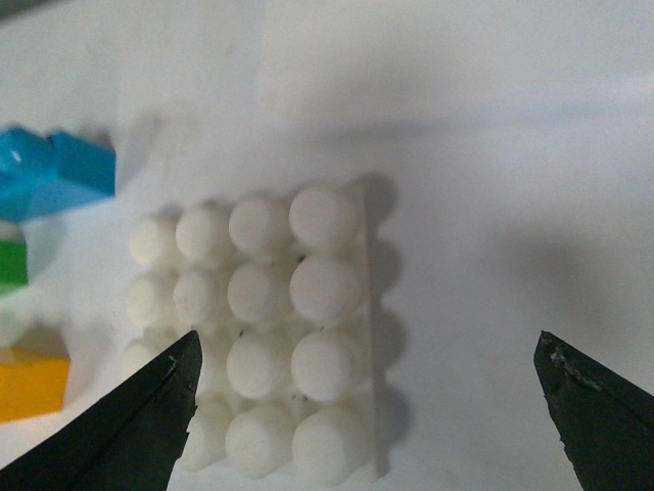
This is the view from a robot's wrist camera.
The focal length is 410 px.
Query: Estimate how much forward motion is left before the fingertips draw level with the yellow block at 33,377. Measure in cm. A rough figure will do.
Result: Roughly 7 cm.
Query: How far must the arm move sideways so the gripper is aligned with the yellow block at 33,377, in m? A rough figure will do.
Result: 0.16 m to the left.
